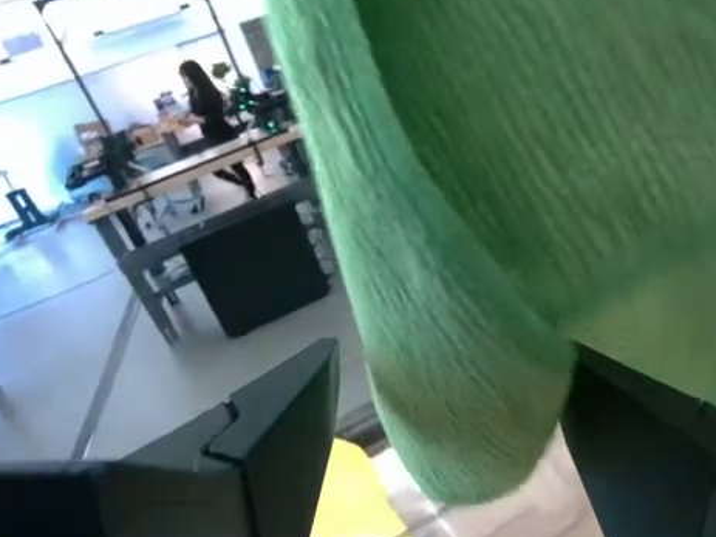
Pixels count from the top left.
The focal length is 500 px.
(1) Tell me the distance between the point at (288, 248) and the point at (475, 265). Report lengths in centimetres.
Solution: 259.8
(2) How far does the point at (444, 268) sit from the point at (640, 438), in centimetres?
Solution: 3.8
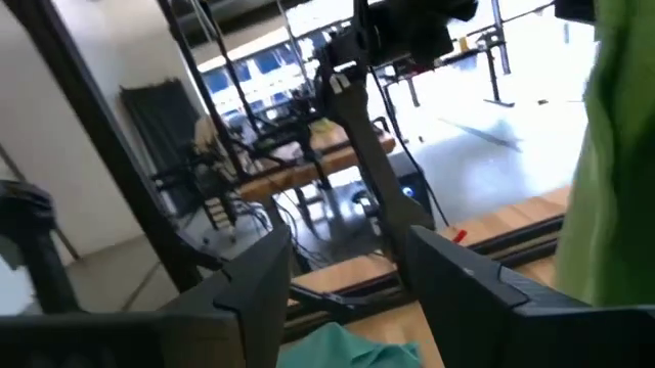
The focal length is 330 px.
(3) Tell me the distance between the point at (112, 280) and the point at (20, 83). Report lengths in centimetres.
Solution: 230.6
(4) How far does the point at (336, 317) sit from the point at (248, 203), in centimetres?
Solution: 114.3
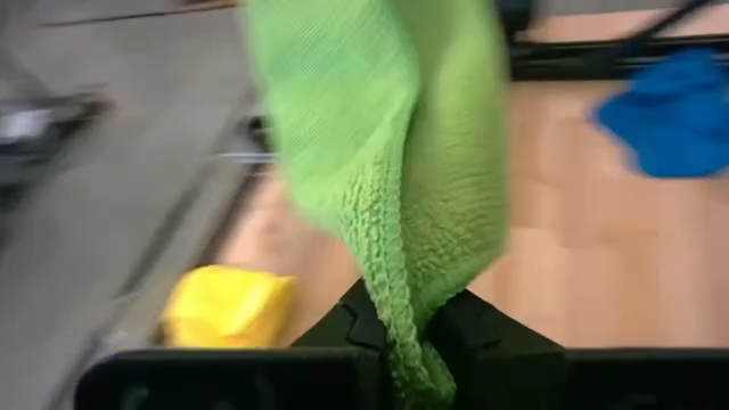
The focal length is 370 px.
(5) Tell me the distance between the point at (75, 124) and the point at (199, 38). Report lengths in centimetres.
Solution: 111.7
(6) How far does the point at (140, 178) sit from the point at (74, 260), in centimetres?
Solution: 55.5
